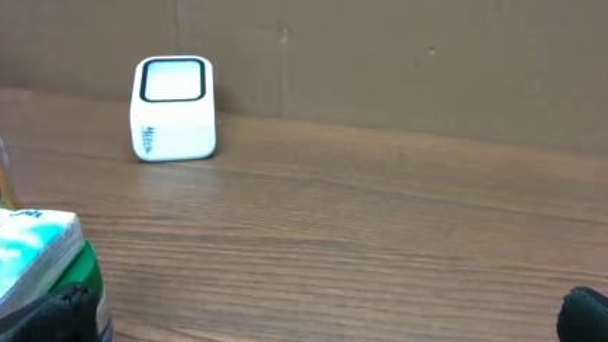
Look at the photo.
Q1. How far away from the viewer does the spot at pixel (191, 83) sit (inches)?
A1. Approx. 21.5 inches

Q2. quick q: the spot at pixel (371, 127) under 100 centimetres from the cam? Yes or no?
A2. Yes

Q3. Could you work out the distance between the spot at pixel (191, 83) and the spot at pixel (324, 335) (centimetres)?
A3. Approx. 34.3 centimetres

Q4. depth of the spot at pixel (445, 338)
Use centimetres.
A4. Approx. 32.0 centimetres

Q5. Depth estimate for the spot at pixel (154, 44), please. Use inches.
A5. Approx. 25.6 inches

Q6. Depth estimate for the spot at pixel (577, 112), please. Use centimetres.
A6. Approx. 54.8 centimetres

